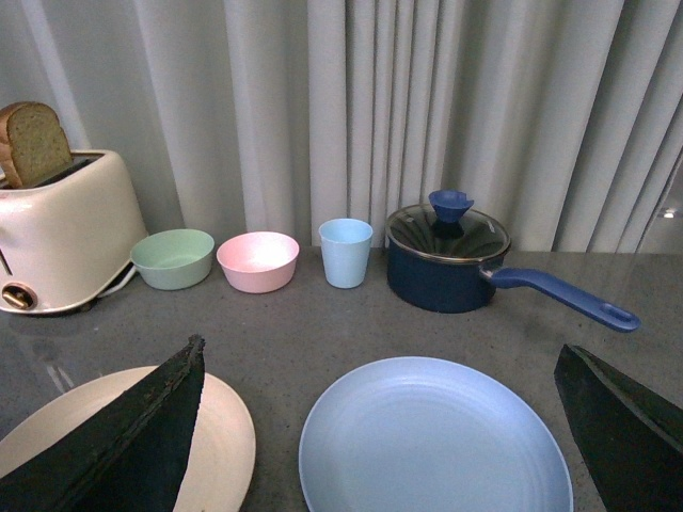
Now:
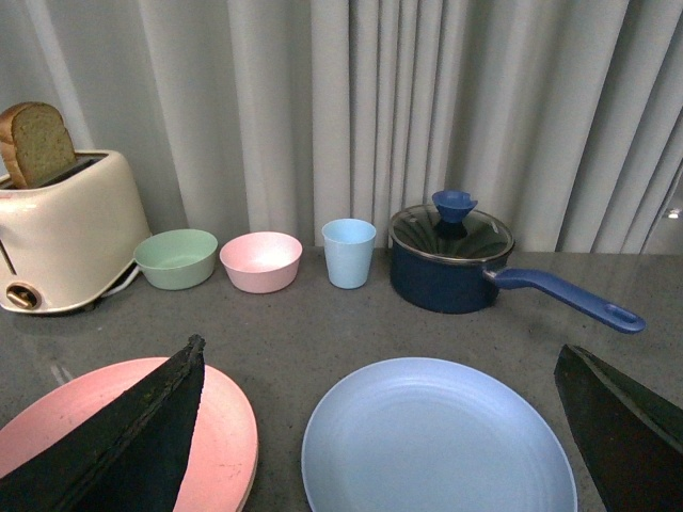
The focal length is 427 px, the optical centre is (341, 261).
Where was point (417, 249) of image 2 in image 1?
[414, 248]
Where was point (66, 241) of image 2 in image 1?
[62, 241]
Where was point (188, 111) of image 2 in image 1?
[184, 111]
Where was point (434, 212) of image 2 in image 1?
[431, 212]
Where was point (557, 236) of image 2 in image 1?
[553, 235]
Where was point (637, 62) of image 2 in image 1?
[633, 62]
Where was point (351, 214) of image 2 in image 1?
[348, 214]
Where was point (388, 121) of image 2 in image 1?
[385, 120]
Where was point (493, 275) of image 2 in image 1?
[490, 275]
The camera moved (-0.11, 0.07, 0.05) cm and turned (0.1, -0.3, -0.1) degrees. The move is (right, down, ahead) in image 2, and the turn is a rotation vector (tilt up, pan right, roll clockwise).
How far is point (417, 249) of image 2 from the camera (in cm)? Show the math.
Match in image 1: (414, 248)
Lens distortion: small
Without the rotation = (414, 248) rotated by (-0.1, 0.3, 0.1) degrees = (416, 249)
Shift in x = 416 - 417 = -1 px, too small to triangulate
Depth by eye ≈ 55.0 cm
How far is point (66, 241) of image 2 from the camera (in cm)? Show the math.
Match in image 1: (62, 241)
Lens distortion: small
Without the rotation = (62, 241) rotated by (-0.1, 0.3, 0.1) degrees = (65, 241)
Shift in x = 65 - 66 = -1 px, too small to triangulate
Depth by eye ≈ 51.4 cm
